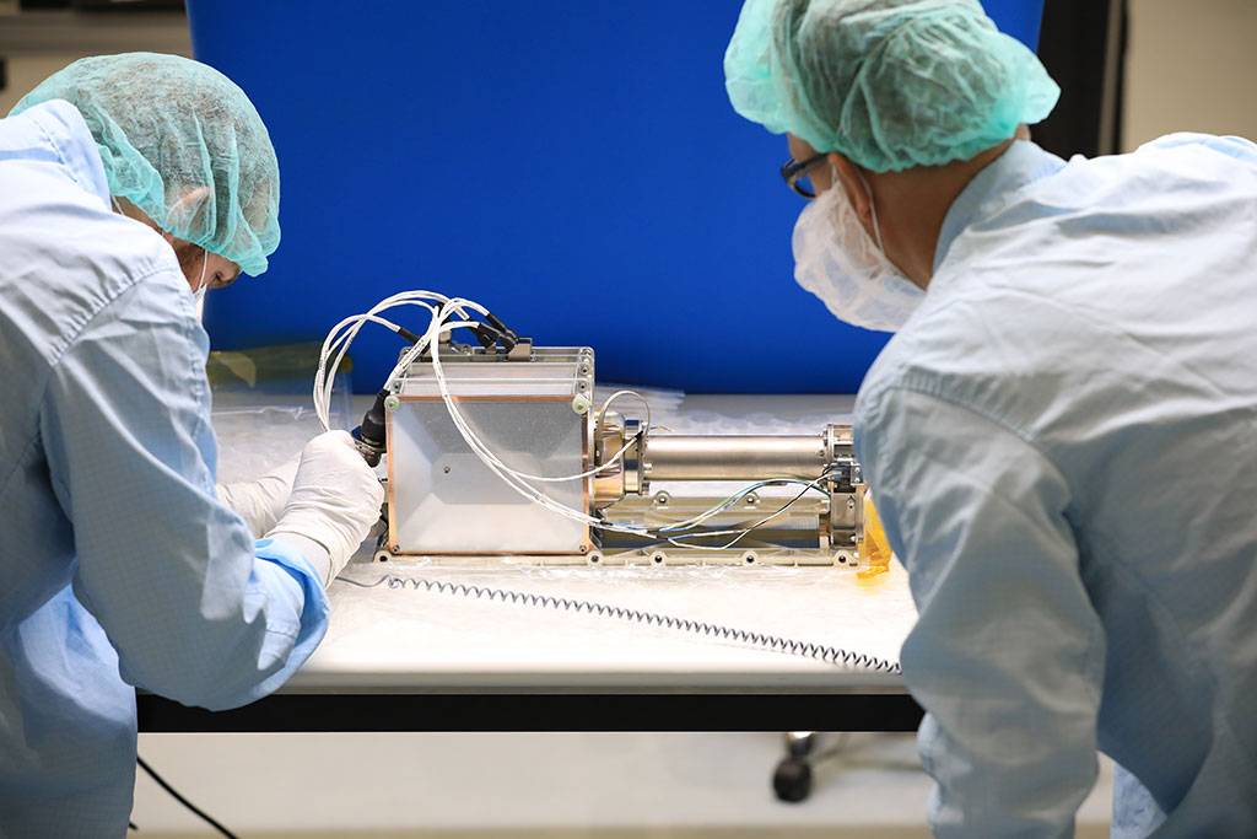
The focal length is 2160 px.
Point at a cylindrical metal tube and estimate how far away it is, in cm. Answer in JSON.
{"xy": [733, 457], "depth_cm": 223.4}
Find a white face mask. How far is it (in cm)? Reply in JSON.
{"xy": [850, 264], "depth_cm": 186.8}
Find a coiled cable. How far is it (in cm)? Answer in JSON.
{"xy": [642, 619], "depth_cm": 210.2}
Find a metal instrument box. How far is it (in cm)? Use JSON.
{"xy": [510, 428], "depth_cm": 219.6}
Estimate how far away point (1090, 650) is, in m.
1.648
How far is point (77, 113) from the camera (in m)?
1.865
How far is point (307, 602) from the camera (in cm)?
197.8
